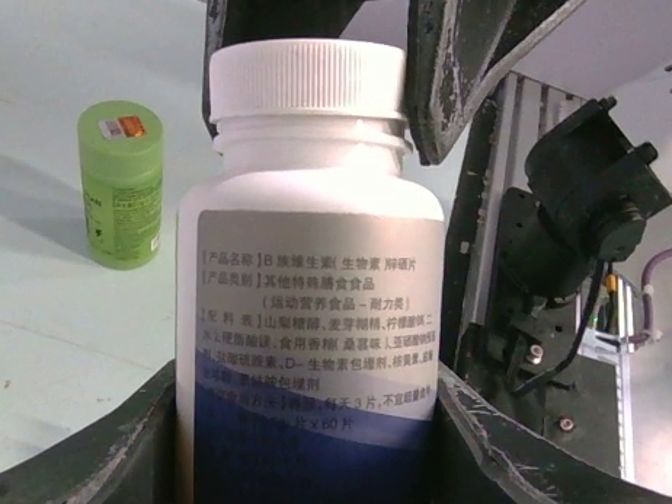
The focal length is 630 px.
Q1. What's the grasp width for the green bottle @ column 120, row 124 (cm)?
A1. About 4.5 cm, judging by the image.

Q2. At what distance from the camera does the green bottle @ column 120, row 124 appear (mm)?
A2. I'd estimate 370 mm.

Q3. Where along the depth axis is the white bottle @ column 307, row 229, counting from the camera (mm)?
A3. 98 mm.

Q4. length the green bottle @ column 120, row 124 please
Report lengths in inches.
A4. It comes to about 4.4 in.

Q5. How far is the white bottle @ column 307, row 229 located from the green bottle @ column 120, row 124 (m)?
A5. Around 0.309 m, point to point.

